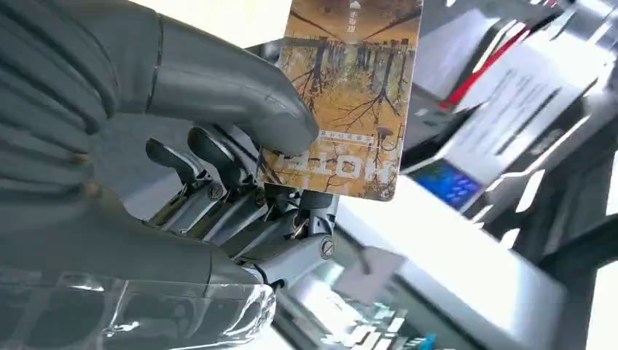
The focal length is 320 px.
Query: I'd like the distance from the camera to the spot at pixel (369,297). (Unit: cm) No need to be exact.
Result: Approximately 125 centimetres
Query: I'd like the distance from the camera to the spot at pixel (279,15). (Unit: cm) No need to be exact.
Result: Approximately 52 centimetres
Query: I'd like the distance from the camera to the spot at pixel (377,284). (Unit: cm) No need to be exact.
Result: Approximately 128 centimetres
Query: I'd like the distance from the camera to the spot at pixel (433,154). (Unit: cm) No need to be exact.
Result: Approximately 124 centimetres
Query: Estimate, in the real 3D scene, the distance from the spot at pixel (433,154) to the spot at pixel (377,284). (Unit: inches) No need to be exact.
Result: Approximately 22 inches
